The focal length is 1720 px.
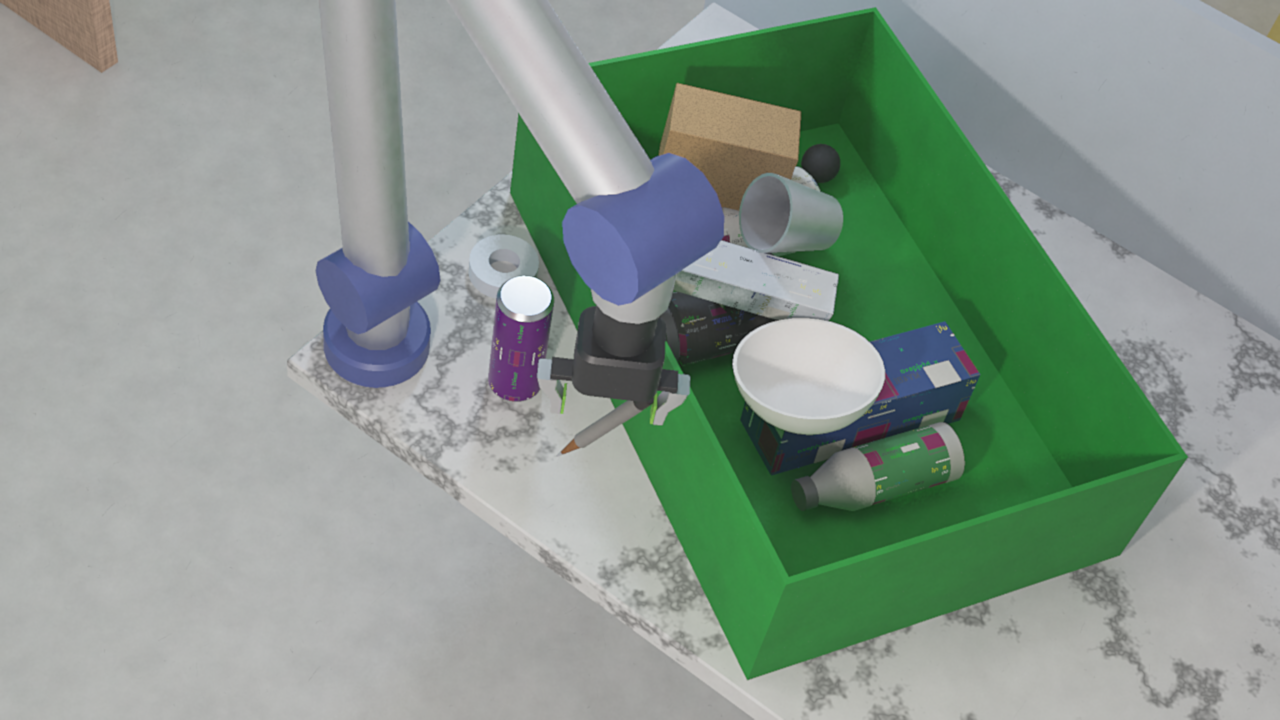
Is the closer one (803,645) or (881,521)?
(803,645)

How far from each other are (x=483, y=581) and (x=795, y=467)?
30.09 inches

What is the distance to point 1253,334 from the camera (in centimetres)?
184.2

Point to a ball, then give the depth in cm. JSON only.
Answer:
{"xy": [821, 162], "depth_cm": 185.5}

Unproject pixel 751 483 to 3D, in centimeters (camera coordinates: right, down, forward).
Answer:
(10.6, 11.7, 163.6)

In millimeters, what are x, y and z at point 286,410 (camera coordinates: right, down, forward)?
(-497, 71, 2418)

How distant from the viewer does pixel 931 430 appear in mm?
1634

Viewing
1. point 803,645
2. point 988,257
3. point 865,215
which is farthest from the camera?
point 865,215

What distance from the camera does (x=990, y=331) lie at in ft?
5.76

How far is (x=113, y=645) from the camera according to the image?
217.0 centimetres

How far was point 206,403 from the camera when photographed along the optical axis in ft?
7.90

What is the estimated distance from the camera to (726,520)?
146.5 centimetres

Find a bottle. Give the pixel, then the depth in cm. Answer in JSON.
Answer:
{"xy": [883, 470], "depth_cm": 159.9}

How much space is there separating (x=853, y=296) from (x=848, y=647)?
16.15 inches

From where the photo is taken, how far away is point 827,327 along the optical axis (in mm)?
1613

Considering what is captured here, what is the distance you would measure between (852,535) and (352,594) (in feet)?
2.87

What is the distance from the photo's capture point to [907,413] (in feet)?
5.43

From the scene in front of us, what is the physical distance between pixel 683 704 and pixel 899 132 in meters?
0.82

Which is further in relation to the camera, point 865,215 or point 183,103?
point 183,103
